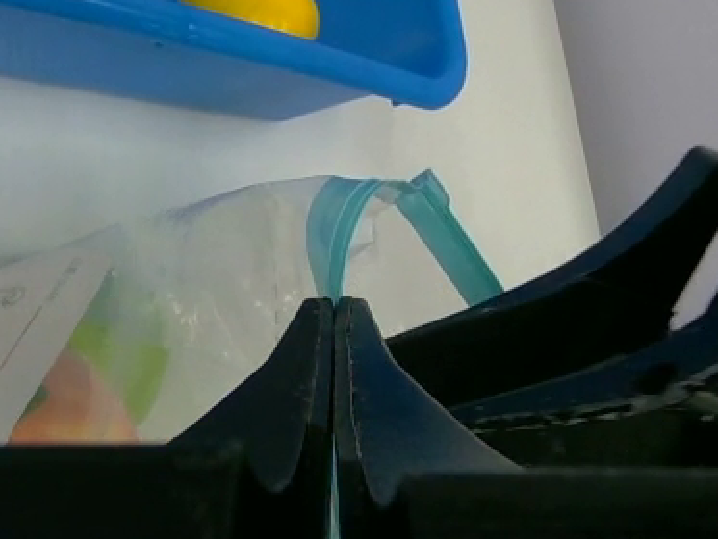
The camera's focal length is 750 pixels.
[INFO] depth reading for the point at x=541, y=149: 73.5 cm
[INFO] viewer distance to the point at x=543, y=77: 77.3 cm
[INFO] the point at x=563, y=162 distance to camera: 76.0 cm
[INFO] the point at x=426, y=106 camera distance: 40.1 cm
[INFO] the point at x=543, y=77 → the point at x=541, y=149 length: 9.0 cm
[INFO] depth of the point at x=717, y=29: 74.7 cm
[INFO] the point at x=572, y=287 → the point at x=426, y=106 length: 22.1 cm
